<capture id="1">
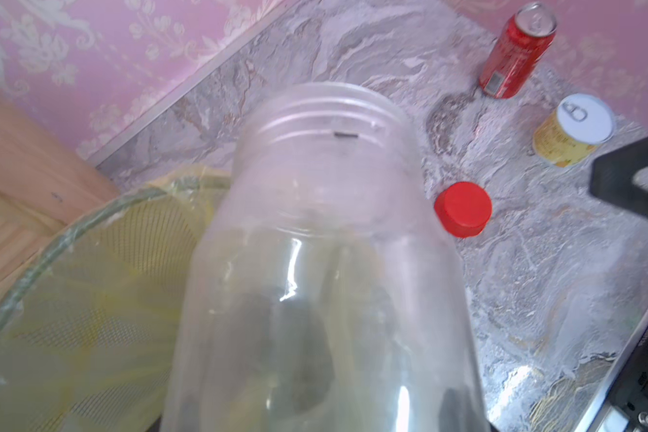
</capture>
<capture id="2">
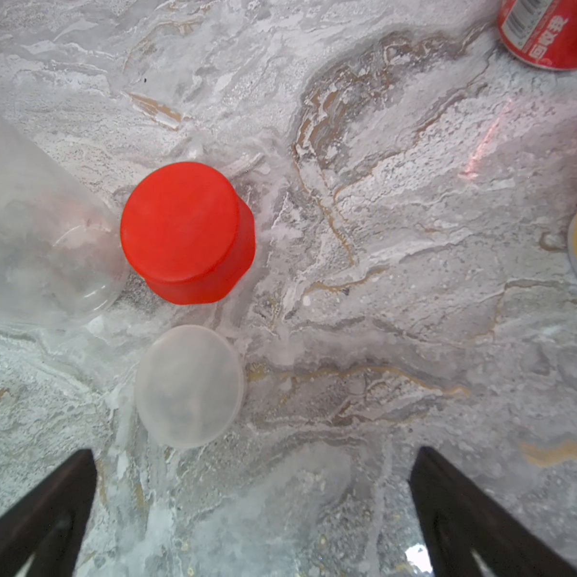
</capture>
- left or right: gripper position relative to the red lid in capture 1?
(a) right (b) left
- (b)
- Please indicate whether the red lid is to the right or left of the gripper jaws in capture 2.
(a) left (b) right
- (a)
